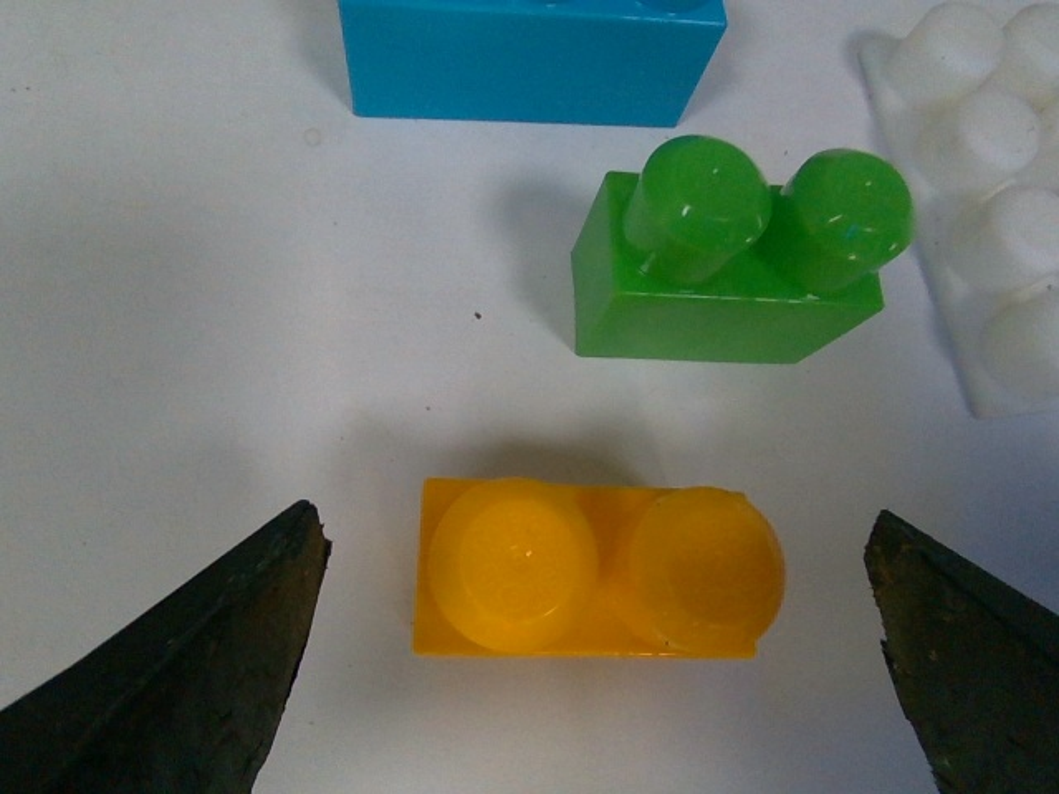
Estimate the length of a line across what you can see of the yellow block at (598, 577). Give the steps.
Actual span ≈ 2.9 cm
Edge pixels: (598, 654), (600, 487)
Span in pixels = sqrt((600 - 598)^2 + (654 - 487)^2) = 167 px
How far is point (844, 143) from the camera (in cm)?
21.1
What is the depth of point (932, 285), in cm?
19.7
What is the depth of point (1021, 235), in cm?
17.6
